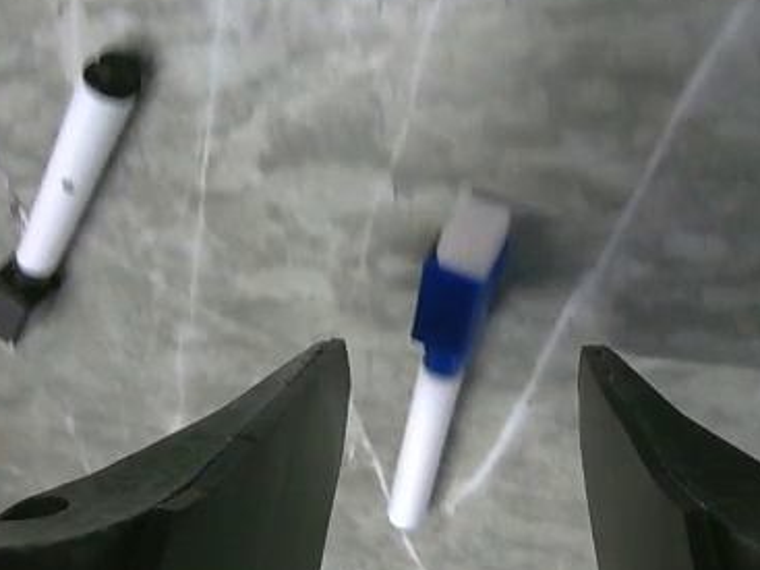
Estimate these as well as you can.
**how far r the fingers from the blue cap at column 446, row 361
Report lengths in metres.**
0.008

